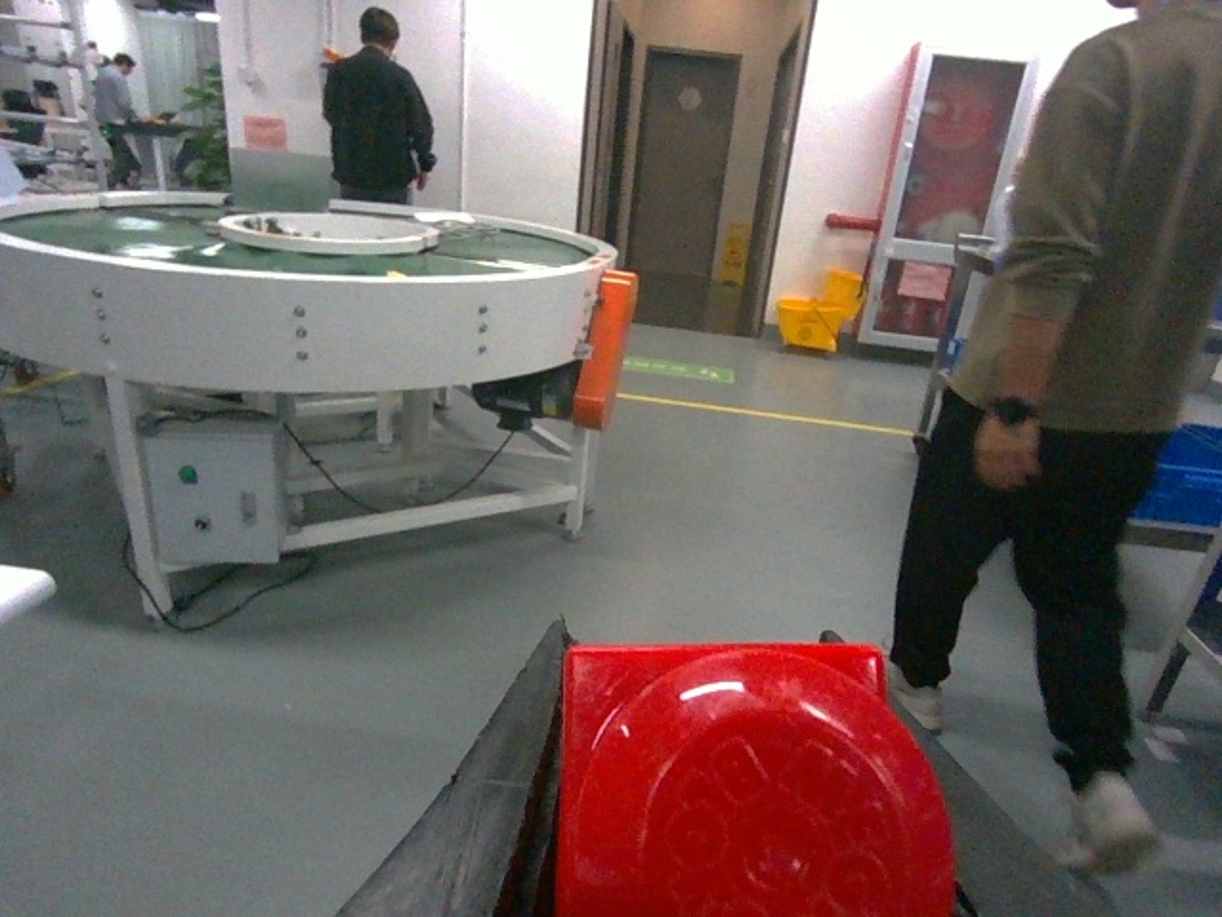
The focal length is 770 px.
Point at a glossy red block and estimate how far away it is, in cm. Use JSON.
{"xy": [745, 782], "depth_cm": 6.3}
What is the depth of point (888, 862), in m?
0.062
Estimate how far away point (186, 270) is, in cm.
144.6
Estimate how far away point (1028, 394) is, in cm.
115.8
